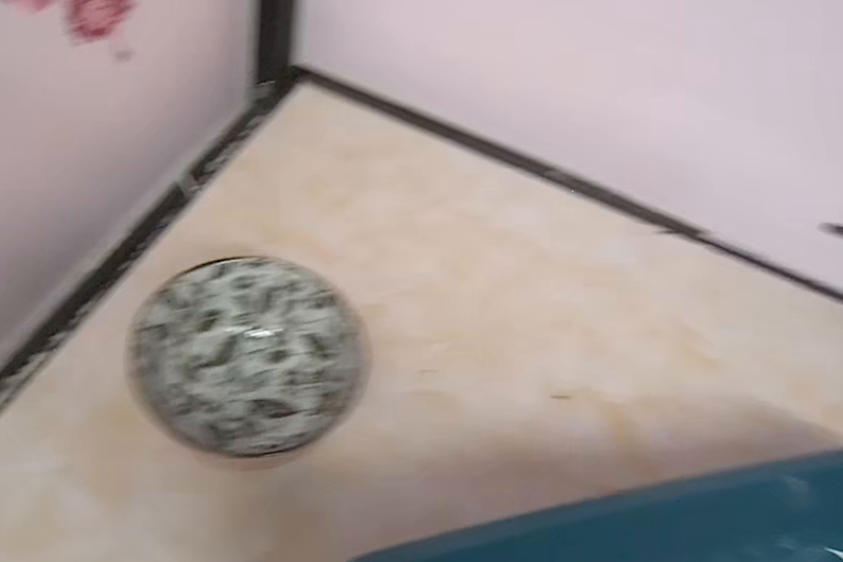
Let's figure out how wide the patterned bowl at column 244, row 338 is. Answer in cm. Just the number.
11.8
